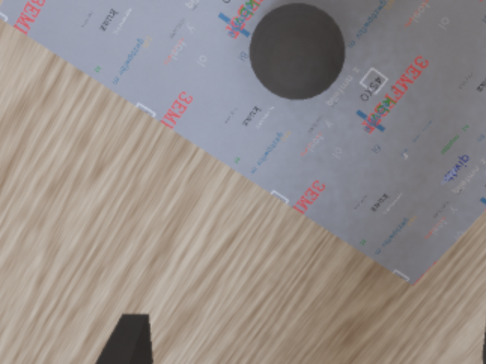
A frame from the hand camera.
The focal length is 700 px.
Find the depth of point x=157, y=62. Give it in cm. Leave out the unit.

31.4

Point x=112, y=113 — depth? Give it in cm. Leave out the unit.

34.7

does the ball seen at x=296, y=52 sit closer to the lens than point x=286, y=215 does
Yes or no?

Yes.

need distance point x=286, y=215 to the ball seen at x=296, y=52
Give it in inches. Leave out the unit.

4.7

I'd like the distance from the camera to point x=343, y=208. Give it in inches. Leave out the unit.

13.4

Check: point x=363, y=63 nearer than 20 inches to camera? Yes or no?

Yes.

